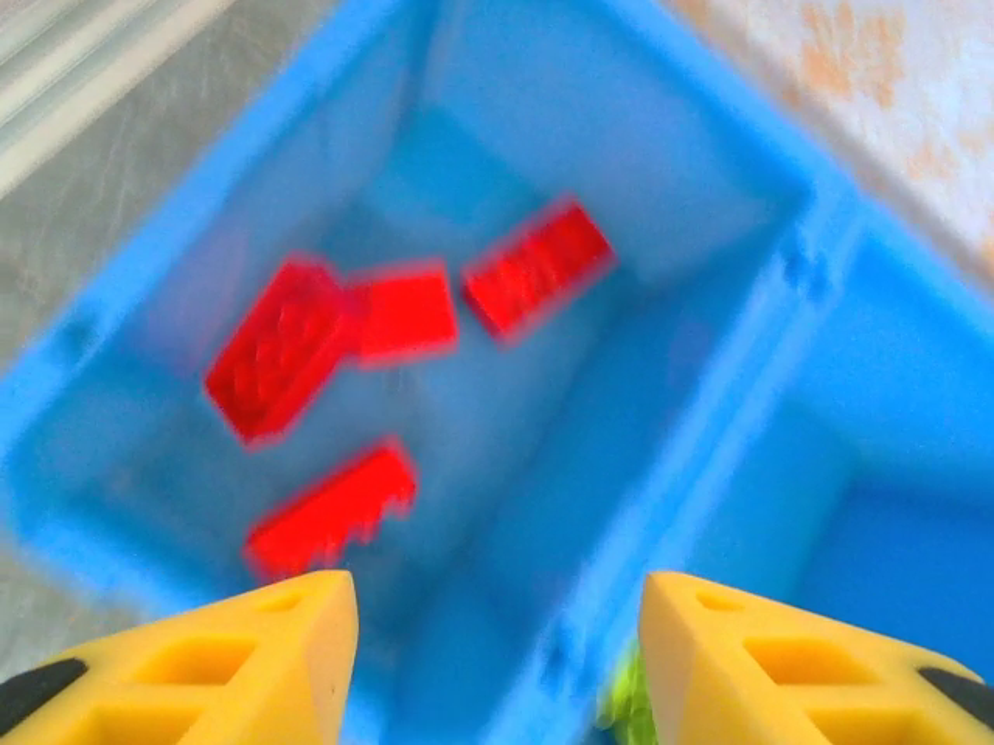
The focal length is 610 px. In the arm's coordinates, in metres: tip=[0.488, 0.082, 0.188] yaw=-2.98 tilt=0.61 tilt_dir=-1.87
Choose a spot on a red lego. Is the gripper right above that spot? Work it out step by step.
Red lego: pixel (344, 508)
Spot straight below the gripper: (391, 501)
Gap right in the picture ≈ -0.017 m
Gap up in the picture ≈ -0.001 m
Picture right, in the arm's axes = (cos(yaw), sin(yaw)) = (cos(-2.98), sin(-2.98)) = (-0.987, -0.161)
Picture up, in the arm's axes = (-sin(yaw), cos(yaw)) = (0.161, -0.987)
Move = gap right × picture right + gap up × picture up = -0.017 × (-0.987, -0.161) + (-0.001) × (0.161, -0.987) = (0.017, 0.004) m
Goal = tip + move = (0.488, 0.082) + (0.017, 0.004) = (0.505, 0.086) m
Length of the move = √(0.017² + 0.004²) = 0.017 m
Lined up (within 0.02 m)? 0.017 < 0.02, so yes
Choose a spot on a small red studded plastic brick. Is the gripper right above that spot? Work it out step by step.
Small red studded plastic brick: pixel (298, 329)
Spot straight below the gripper: (391, 501)
Gap right in the picture ≈ -0.033 m
Gap up in the picture ≈ 0.063 m
Picture right, in the arm's axes = (cos(yaw), sin(yaw)) = (cos(-2.98), sin(-2.98)) = (-0.987, -0.161)
Picture up, in the arm's axes = (-sin(yaw), cos(yaw)) = (0.161, -0.987)
Move = gap right × picture right + gap up × picture up = -0.033 × (-0.987, -0.161) + 0.063 × (0.161, -0.987) = (0.043, -0.057) m
Goal = tip + move = (0.488, 0.082) + (0.043, -0.057) = (0.531, 0.025) m
Length of the move = √(0.043² + (-0.057)²) = 0.071 m
Lined up (within 0.02 m)? 0.071 ≥ 0.02, so no
